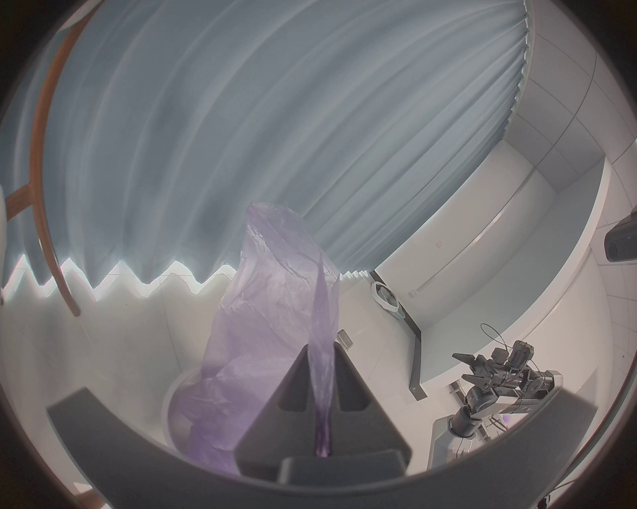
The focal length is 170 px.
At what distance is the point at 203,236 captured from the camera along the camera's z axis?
1.660 ft

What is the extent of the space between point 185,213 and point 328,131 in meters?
0.516

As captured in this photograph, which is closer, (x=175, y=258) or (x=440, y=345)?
(x=175, y=258)

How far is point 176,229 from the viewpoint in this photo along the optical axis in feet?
1.464

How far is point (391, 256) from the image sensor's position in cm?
212.2

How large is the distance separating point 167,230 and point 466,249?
2548 mm

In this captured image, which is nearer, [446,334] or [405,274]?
[446,334]

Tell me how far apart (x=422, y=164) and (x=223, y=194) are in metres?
1.014

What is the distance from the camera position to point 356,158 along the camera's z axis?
565mm

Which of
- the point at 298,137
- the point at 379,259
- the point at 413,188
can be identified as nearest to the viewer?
the point at 298,137

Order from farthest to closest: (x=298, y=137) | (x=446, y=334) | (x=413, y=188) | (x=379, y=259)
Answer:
(x=379, y=259) > (x=446, y=334) > (x=413, y=188) > (x=298, y=137)

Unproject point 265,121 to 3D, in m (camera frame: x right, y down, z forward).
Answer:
(-0.141, -0.357, 0.378)

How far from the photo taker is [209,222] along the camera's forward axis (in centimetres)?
50.1

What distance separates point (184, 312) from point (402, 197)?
1.270m

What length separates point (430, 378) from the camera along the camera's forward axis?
93.2cm

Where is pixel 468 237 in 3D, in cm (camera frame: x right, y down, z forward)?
(178.7, -21.0, 164.7)

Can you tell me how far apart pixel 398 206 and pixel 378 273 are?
127.4 centimetres

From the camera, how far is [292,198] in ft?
2.130

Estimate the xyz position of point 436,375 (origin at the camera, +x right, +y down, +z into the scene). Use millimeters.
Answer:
(841, 860, 914)

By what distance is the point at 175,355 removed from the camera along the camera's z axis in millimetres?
357

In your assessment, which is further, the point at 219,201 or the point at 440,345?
the point at 440,345

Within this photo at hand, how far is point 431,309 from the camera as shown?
1.859m

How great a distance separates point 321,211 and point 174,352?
77.3 centimetres
